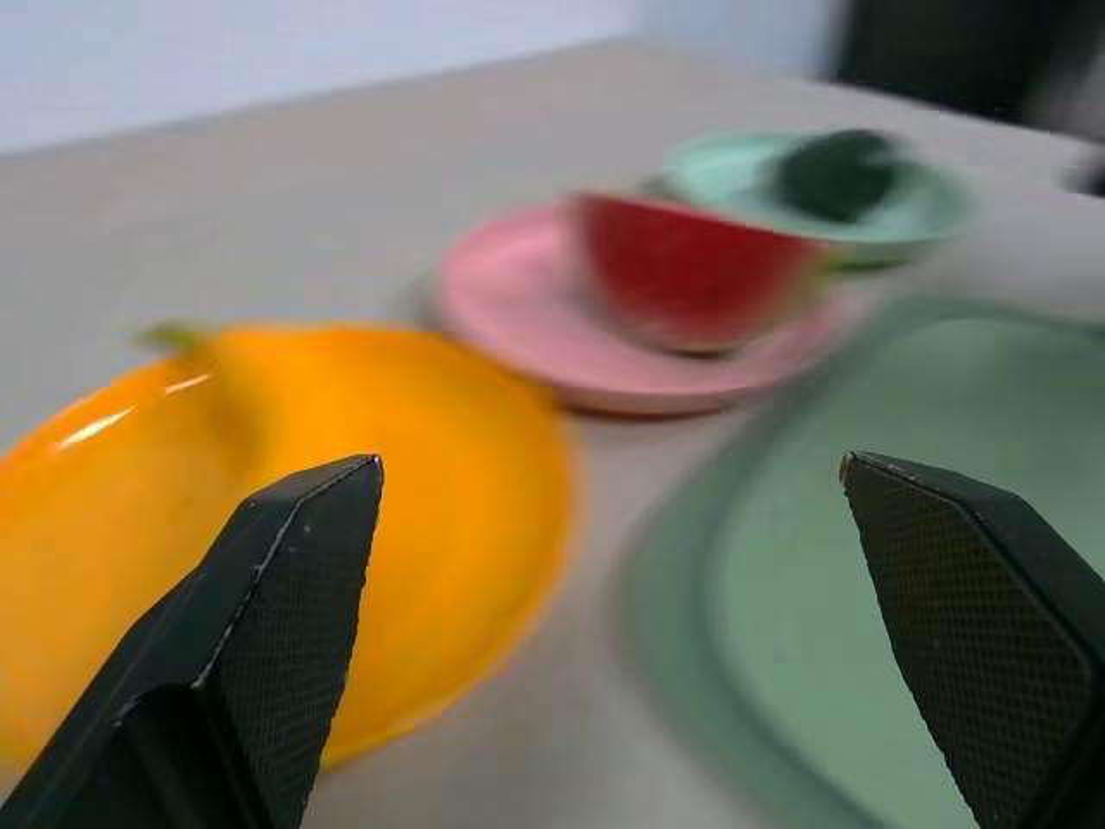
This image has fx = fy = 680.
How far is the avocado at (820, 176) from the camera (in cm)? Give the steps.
True span ≈ 7.8 cm
Edges: (776, 176), (898, 176)
Span in the image = 898 - 776 = 122 px
Depth = focal length × true span / span in the image = 680 × 7.8 / 122 = 43.5 cm
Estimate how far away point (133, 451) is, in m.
0.242
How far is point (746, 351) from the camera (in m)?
0.307
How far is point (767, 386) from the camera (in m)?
0.280
